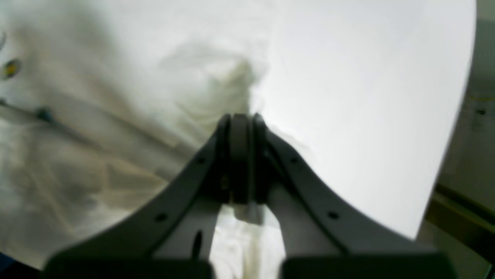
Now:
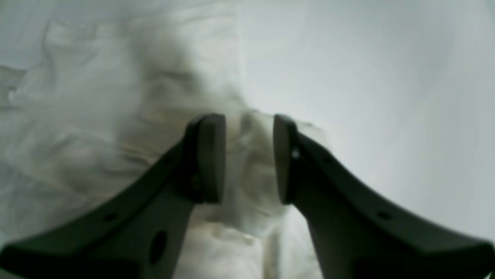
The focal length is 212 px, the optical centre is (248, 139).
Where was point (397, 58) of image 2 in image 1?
out of view
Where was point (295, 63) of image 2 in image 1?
out of view
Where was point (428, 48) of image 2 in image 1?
out of view
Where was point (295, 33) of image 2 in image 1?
out of view
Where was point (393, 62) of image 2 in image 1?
out of view
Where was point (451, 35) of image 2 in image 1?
out of view
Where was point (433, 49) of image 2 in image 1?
out of view
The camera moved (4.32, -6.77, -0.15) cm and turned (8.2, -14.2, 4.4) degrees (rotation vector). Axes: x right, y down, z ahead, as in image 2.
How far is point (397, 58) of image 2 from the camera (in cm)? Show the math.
Match in image 1: out of view, so can't triangulate
Depth ≈ 19.9 cm
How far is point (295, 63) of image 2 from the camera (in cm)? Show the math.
Match in image 1: out of view, so can't triangulate
Depth ≈ 19.9 cm
